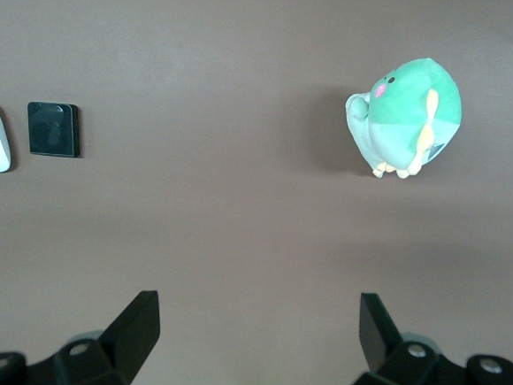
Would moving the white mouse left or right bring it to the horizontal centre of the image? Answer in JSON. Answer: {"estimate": "right"}
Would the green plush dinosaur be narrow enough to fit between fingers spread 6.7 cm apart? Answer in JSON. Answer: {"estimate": false}
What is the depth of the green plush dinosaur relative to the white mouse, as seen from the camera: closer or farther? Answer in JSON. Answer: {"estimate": "closer"}
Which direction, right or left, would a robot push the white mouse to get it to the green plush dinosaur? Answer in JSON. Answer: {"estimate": "right"}
